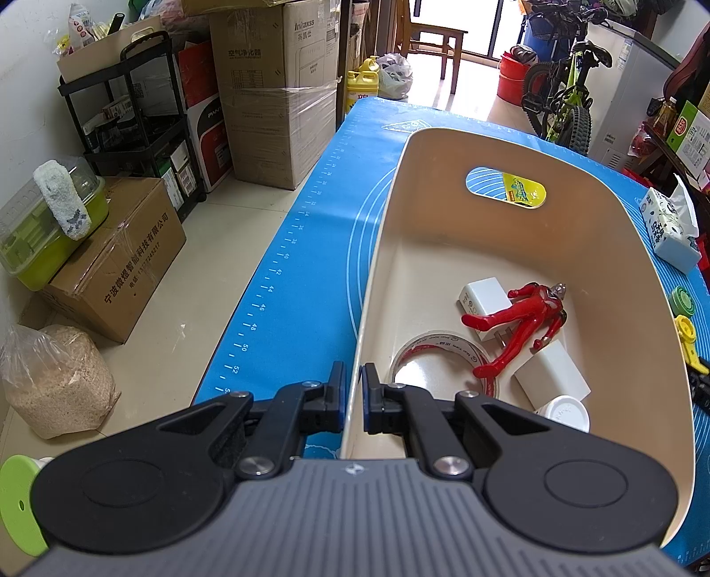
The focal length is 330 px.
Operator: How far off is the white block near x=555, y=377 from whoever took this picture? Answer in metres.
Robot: 0.20m
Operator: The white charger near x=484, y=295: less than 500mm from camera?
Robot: yes
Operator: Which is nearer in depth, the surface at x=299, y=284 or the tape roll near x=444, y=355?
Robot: the tape roll near x=444, y=355
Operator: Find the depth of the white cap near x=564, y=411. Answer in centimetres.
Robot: 17cm
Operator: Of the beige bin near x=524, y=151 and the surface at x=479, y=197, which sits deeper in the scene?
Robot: the surface at x=479, y=197
